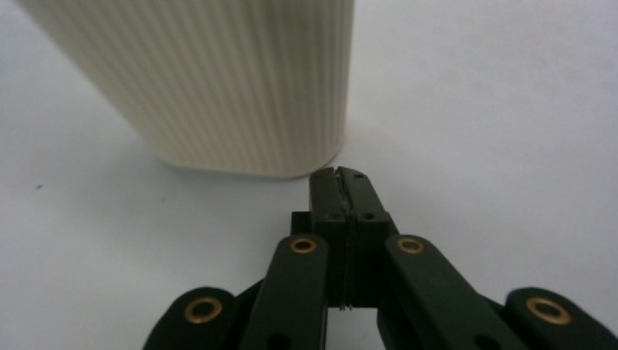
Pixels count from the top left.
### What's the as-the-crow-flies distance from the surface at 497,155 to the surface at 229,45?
About 12.4 centimeters.

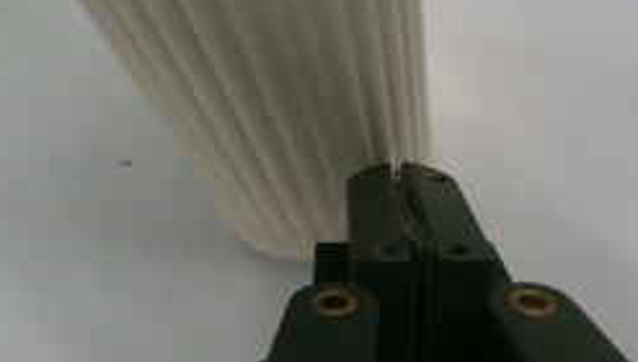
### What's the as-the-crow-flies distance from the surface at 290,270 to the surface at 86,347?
About 5.0 centimeters.

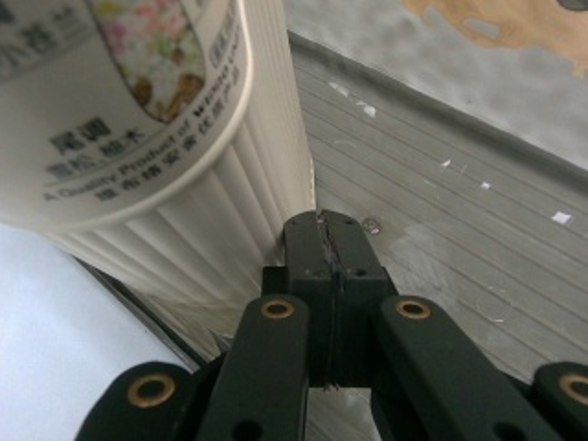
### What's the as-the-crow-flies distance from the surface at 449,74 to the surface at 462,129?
About 2.5 centimeters.

